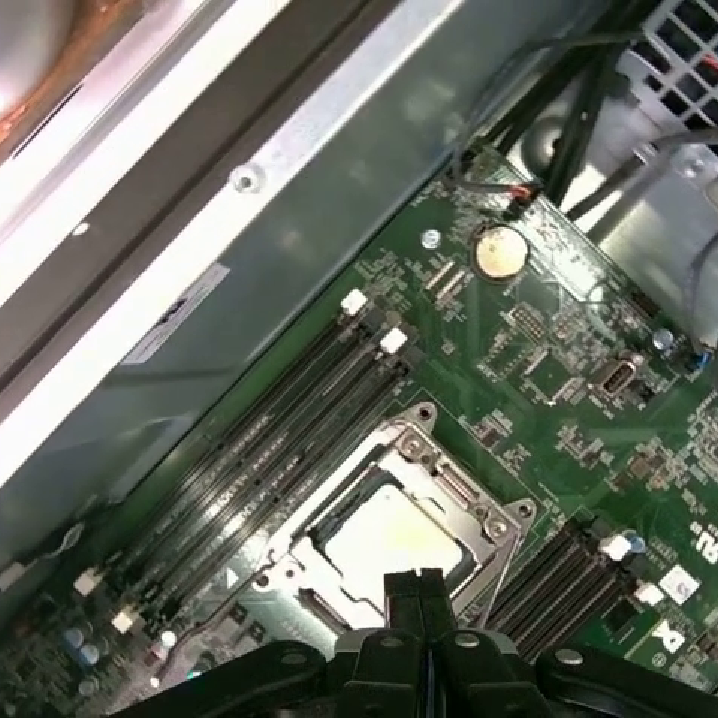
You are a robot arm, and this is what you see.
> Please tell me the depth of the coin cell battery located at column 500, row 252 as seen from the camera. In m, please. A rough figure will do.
Approximately 0.23 m
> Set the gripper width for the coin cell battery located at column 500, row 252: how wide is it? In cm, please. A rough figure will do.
Approximately 2 cm
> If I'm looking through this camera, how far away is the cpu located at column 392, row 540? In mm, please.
Approximately 230 mm
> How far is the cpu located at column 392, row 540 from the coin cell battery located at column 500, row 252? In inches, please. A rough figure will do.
Approximately 5 in
